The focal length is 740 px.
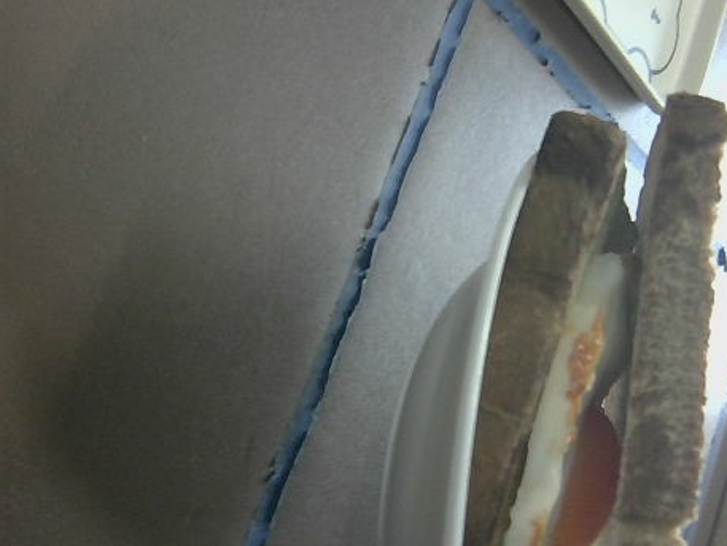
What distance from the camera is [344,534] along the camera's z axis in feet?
0.869

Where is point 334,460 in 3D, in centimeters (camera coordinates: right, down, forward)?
(-1.0, 6.4, 25.5)

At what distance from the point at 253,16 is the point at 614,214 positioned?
0.113 m

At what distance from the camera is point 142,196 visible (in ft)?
0.631

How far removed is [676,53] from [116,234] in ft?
1.045

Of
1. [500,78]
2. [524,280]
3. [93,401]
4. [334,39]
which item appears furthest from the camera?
[500,78]

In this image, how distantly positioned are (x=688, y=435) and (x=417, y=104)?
0.492ft

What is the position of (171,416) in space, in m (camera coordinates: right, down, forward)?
(-0.054, 0.040, 0.210)

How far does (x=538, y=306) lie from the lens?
152 mm

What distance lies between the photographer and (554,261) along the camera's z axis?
0.154 metres

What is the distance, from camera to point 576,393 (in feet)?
0.510

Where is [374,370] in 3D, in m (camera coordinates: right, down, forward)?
(0.004, 0.034, 0.262)

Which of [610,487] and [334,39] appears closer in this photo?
[610,487]

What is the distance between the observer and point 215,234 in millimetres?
209

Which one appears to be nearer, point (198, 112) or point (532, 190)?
point (532, 190)

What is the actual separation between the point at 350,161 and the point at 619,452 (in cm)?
12.6

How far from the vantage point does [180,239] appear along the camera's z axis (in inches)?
7.96

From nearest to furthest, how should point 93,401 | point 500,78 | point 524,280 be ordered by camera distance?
point 524,280 < point 93,401 < point 500,78

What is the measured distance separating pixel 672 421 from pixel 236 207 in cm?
12.7

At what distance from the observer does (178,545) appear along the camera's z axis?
0.219m

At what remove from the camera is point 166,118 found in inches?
7.61

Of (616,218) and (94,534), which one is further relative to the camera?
(94,534)

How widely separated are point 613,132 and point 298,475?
149mm
